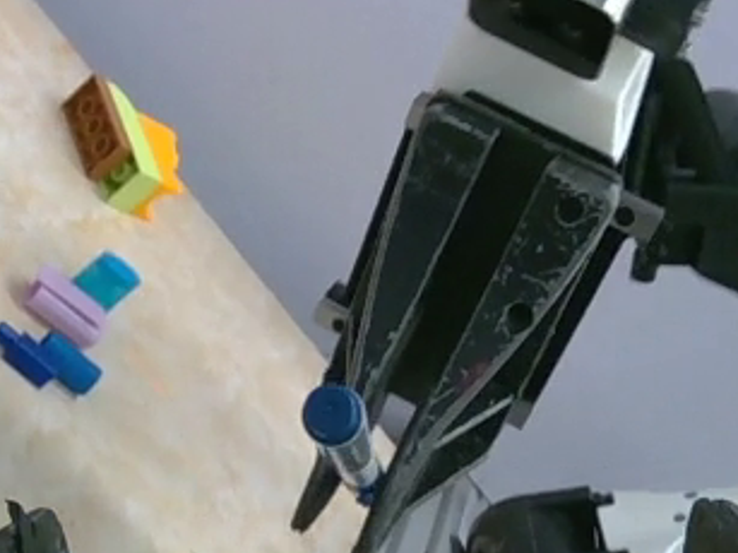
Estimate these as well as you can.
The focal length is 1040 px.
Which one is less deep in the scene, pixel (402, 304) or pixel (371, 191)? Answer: Pixel (402, 304)
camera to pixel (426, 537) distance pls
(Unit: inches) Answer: Roughly 27.9 inches
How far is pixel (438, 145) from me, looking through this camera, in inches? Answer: Roughly 11.6 inches
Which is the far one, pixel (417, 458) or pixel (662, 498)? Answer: Pixel (662, 498)
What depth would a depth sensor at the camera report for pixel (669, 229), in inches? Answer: Roughly 14.6 inches
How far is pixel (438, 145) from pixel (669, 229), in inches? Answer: Roughly 4.6 inches
